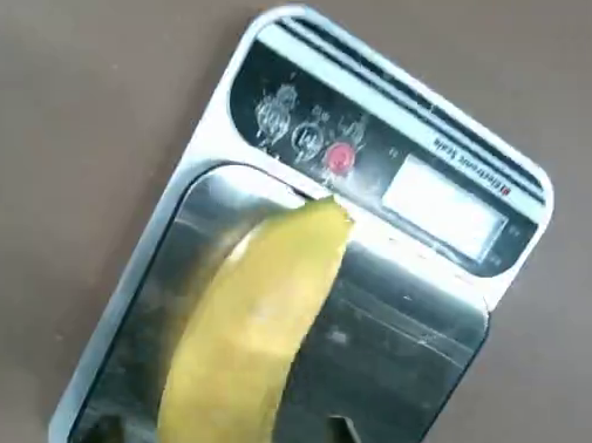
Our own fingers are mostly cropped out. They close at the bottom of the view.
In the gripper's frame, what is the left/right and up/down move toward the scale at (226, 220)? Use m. 0.001 metres to the left, 0.072 metres up
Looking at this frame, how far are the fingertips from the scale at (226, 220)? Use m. around 0.076 metres
